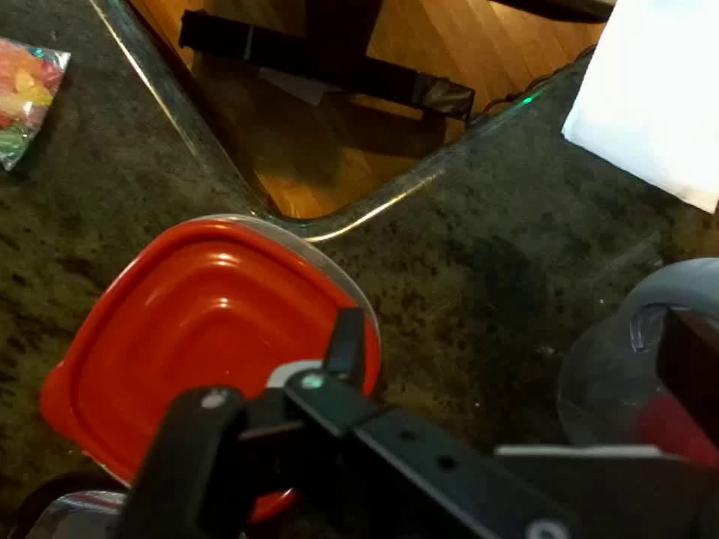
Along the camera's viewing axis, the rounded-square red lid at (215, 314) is 13 inches out.
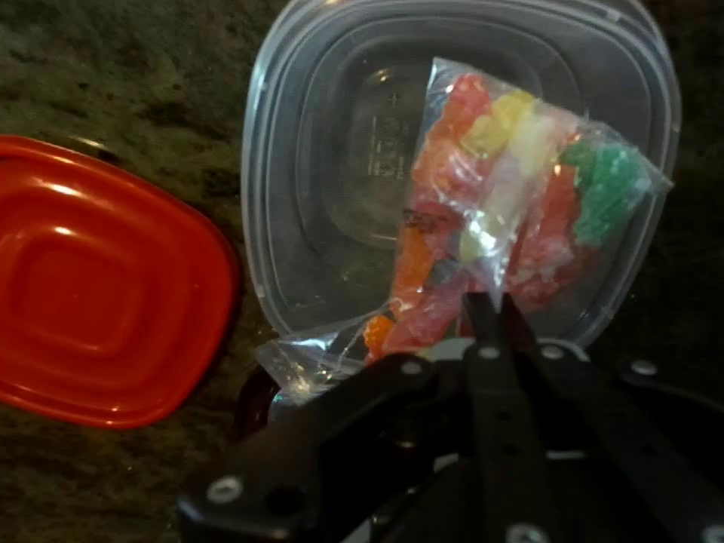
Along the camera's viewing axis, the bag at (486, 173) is 6 inches out.
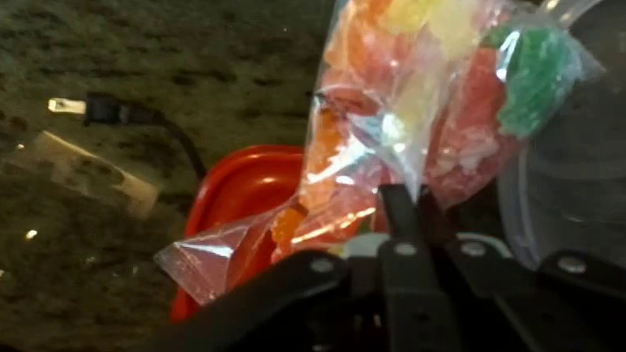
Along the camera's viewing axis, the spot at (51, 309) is 16 inches out.
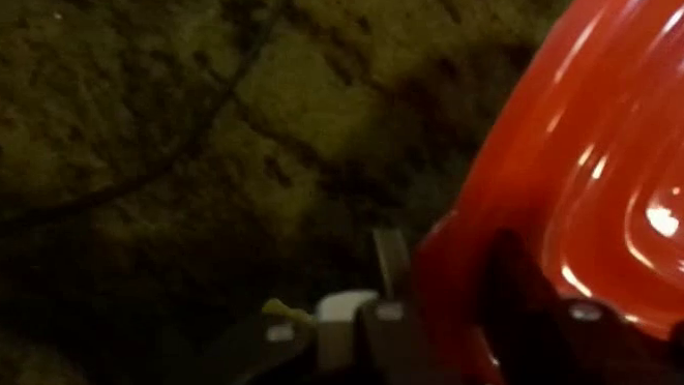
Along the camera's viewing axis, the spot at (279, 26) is 13 inches out.
